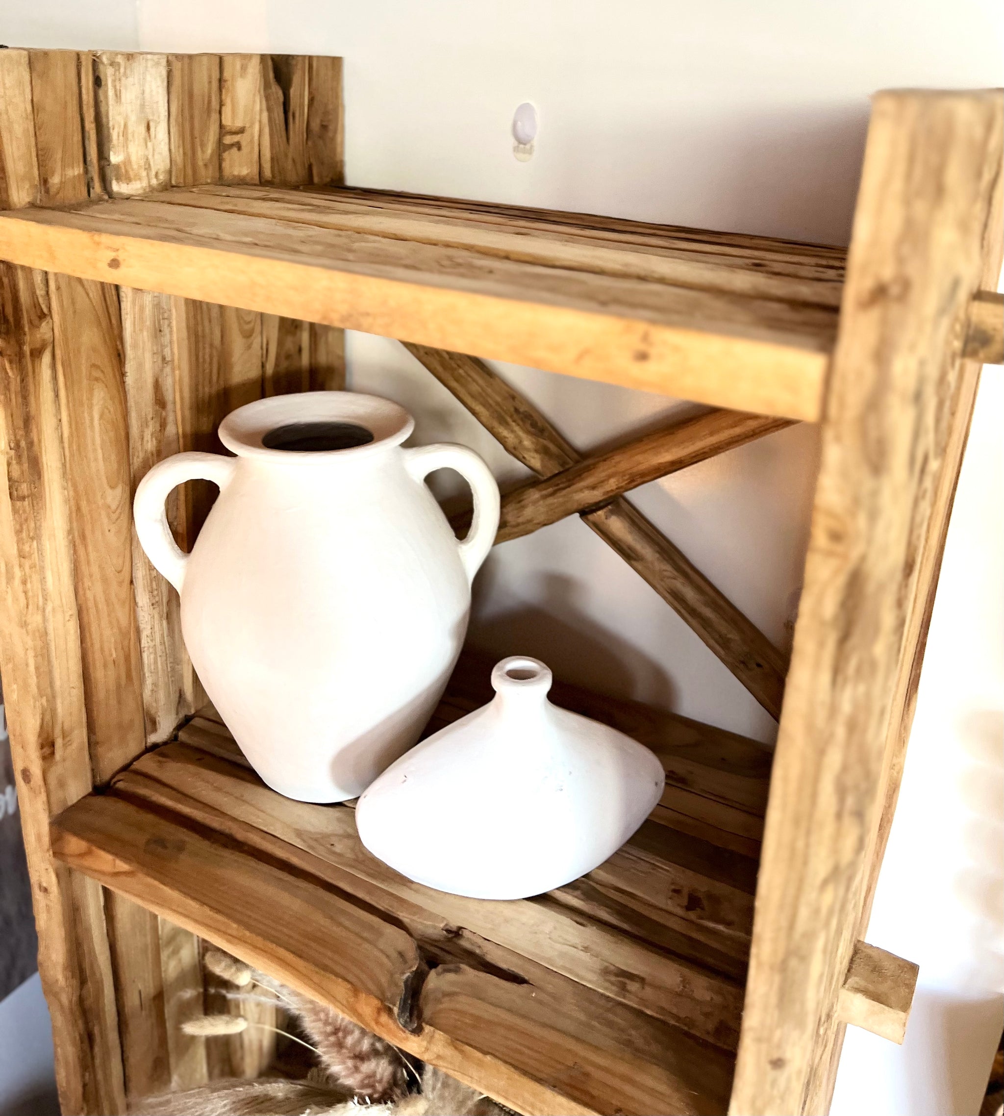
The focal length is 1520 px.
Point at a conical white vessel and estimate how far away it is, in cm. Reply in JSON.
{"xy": [510, 795], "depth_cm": 98.7}
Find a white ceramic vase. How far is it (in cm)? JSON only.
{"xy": [322, 583], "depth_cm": 100.1}
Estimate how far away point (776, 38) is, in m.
0.977
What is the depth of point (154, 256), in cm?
87.5
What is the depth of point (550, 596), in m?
1.231
